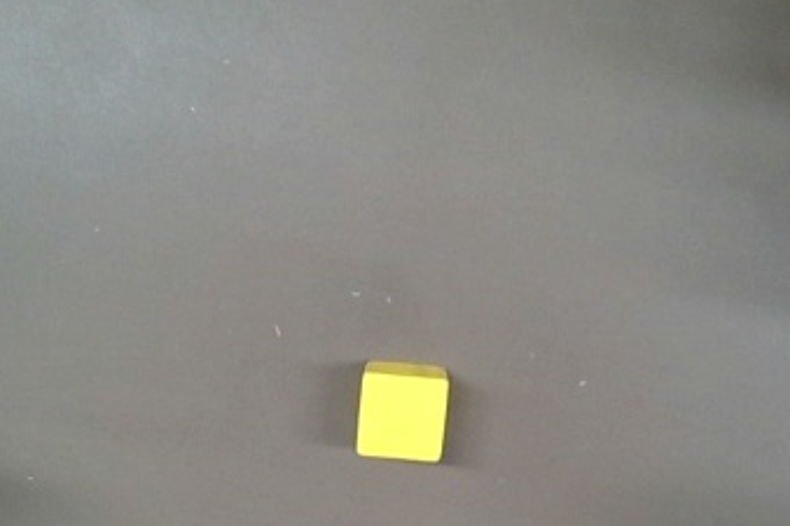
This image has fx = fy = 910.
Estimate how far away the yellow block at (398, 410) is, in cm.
52.0
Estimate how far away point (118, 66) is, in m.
0.546
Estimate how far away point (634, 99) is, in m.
0.531
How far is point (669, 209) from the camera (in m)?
0.541
